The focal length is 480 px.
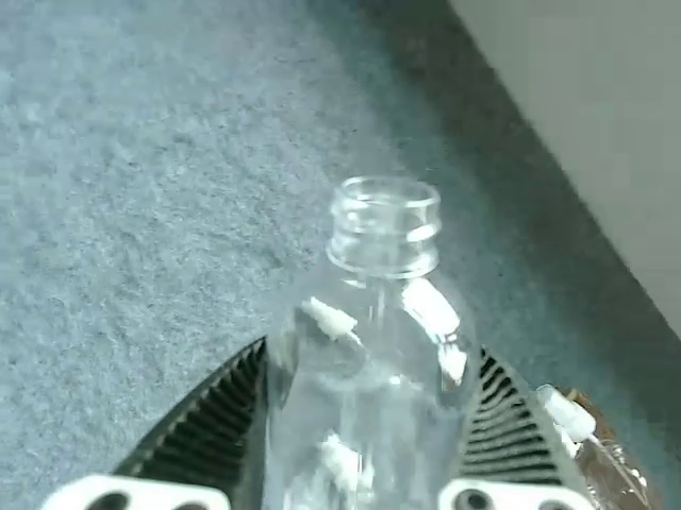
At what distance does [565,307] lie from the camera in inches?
17.31

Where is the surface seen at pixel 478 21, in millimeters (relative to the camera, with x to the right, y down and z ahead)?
(127, -238, 490)

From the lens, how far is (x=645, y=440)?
42.7 centimetres

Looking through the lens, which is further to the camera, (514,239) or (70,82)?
(514,239)

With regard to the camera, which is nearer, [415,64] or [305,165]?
[305,165]

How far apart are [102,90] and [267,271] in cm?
17.0

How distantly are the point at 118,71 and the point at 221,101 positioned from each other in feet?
0.237

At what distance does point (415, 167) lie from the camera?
0.422 metres

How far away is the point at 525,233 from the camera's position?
17.64 inches

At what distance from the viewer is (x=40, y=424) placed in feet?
0.867

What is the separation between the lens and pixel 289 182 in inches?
14.54

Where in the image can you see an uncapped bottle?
[374,319]

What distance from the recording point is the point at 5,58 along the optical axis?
0.316m

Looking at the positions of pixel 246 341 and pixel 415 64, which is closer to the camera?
pixel 246 341

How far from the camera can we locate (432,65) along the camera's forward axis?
46.6cm

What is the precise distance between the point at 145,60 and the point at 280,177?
0.129 metres

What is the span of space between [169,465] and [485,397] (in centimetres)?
6.3

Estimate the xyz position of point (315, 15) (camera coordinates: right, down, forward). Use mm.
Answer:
(-33, -214, 428)
